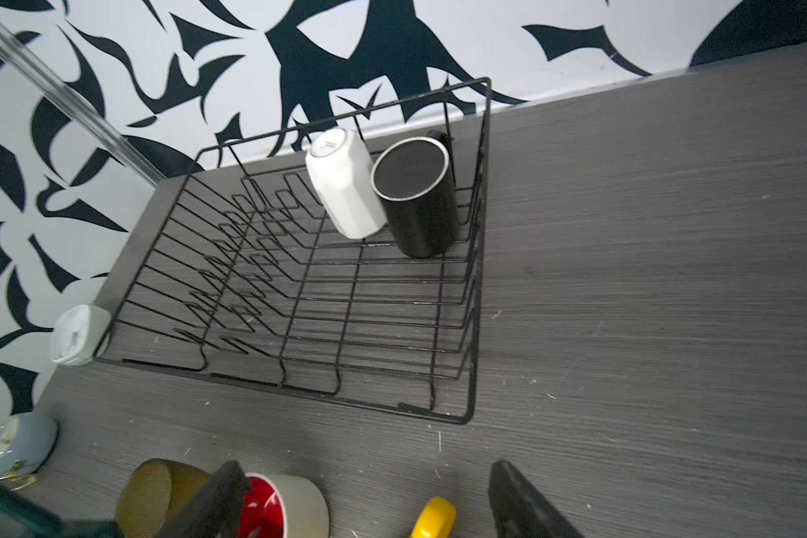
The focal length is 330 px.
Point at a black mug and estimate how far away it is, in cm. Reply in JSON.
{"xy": [412, 170], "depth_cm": 32.6}
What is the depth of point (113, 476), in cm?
45.0
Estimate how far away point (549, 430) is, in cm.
29.0
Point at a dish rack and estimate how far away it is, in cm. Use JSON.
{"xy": [248, 233], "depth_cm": 58.1}
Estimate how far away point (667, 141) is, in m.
0.373
